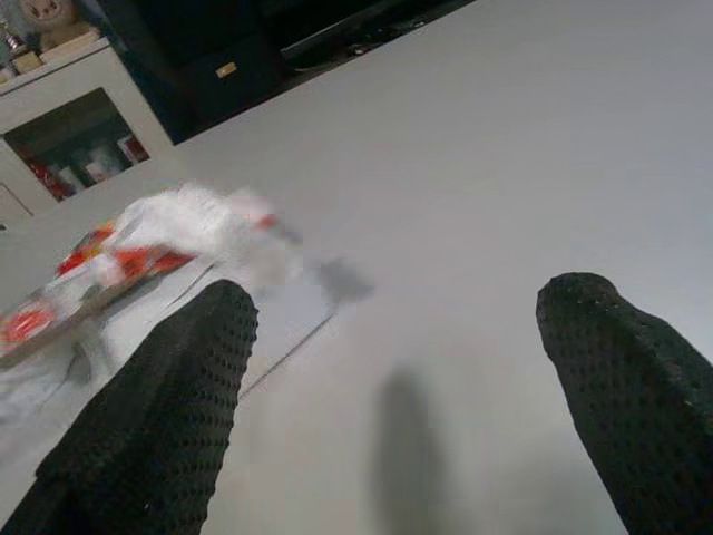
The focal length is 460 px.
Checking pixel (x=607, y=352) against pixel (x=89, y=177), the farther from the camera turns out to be pixel (x=89, y=177).
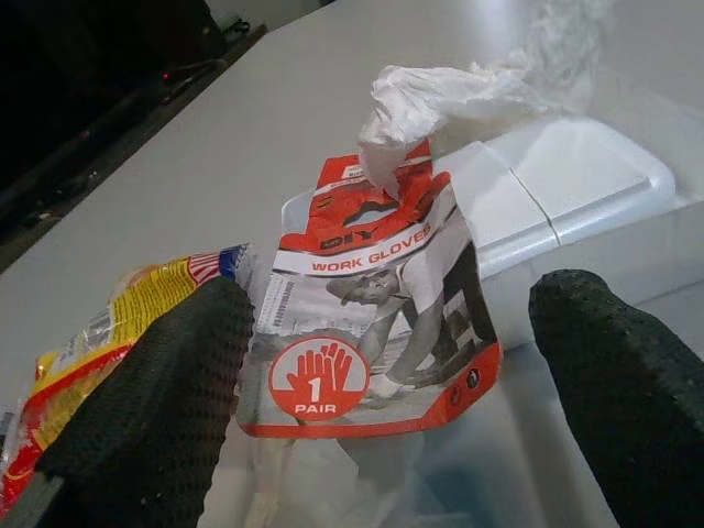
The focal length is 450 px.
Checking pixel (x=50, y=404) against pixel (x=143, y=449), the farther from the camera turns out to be pixel (x=50, y=404).
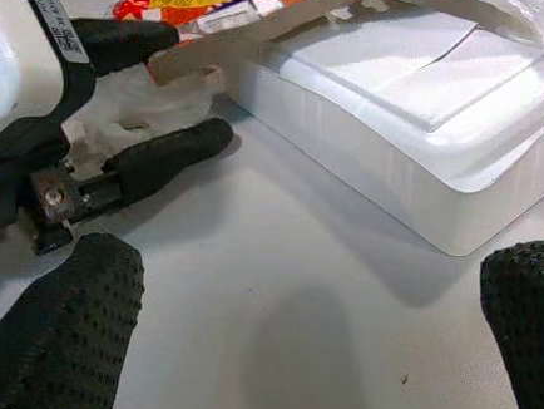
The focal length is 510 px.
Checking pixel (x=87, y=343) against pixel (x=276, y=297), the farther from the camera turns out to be pixel (x=276, y=297).
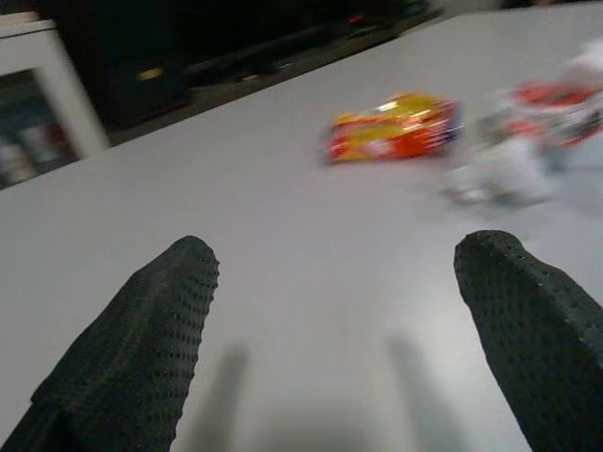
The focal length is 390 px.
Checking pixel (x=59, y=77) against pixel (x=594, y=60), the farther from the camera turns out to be pixel (x=59, y=77).
